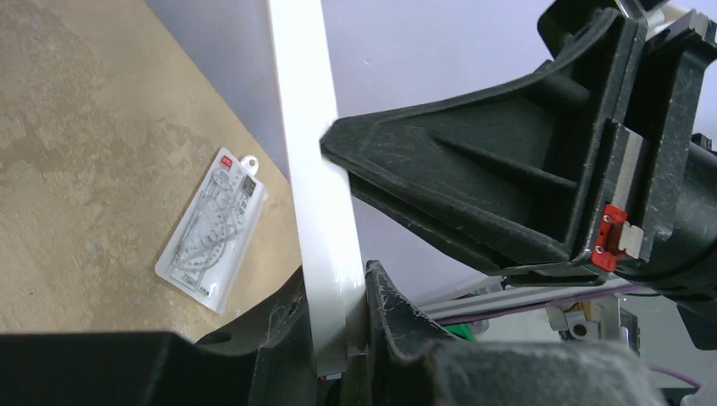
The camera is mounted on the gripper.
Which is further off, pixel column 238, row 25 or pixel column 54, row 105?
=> Pixel column 238, row 25.
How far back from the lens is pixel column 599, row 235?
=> 10.5 centimetres.
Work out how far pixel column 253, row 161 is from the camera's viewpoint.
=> 46.6 centimetres.
